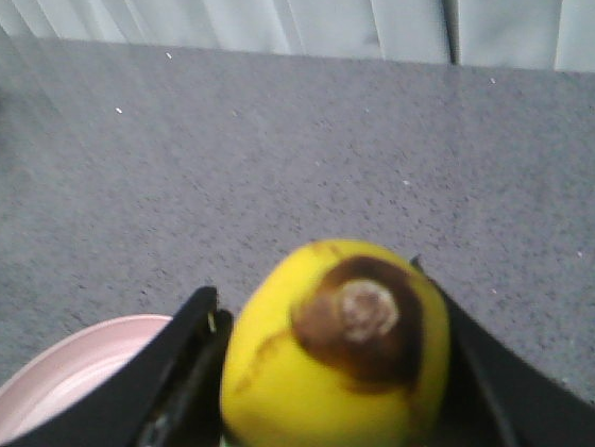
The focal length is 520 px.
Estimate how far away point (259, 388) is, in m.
0.075
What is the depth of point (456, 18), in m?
0.567
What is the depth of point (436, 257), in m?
0.403
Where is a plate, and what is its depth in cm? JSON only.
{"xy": [86, 359], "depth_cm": 38.8}
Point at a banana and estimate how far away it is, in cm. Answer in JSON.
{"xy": [336, 362], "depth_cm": 7.5}
